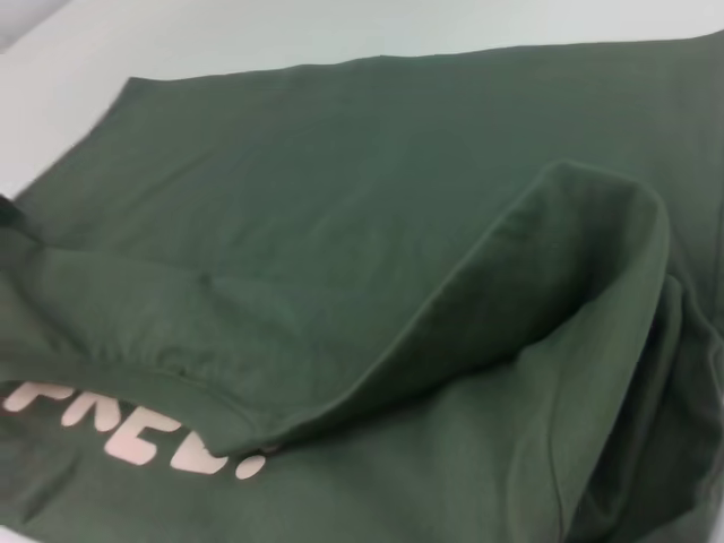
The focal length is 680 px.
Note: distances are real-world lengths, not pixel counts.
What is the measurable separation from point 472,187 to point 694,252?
0.426 ft

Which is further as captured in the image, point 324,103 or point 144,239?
point 324,103

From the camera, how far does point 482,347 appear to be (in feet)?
0.969

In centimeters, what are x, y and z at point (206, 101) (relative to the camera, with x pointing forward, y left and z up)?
(59.2, 13.9, 14.8)

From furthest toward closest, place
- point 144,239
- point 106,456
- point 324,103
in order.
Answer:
point 324,103 > point 144,239 > point 106,456

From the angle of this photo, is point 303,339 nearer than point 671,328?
No

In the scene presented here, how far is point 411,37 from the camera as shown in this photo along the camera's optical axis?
569mm

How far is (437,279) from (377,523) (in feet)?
0.447

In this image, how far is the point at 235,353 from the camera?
35.3 cm

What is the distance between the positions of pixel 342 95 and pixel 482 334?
298 millimetres

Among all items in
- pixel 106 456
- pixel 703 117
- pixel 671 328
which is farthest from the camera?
pixel 703 117

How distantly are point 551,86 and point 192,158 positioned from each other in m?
0.267

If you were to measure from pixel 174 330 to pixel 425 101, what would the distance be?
0.795 feet

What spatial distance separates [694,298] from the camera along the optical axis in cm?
29.8

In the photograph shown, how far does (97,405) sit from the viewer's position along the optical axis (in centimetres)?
36.0

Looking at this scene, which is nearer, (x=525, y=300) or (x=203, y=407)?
(x=525, y=300)

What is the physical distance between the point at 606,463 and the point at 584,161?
0.639 feet

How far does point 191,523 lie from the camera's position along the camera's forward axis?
0.292m

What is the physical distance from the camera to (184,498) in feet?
0.994

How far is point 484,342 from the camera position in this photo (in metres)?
0.295

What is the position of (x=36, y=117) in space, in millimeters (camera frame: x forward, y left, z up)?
(680, 326, 154)

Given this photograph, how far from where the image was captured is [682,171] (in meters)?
0.363

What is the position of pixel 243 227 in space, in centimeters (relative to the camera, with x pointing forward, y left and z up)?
(43.9, 8.0, 2.9)
